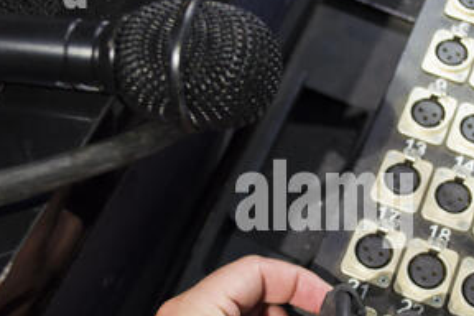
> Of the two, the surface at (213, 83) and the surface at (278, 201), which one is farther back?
the surface at (278, 201)
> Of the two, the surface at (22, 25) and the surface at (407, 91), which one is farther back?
the surface at (407, 91)
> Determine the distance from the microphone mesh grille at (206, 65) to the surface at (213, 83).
0.8 centimetres
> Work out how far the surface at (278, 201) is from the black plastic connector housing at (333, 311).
14.3 centimetres
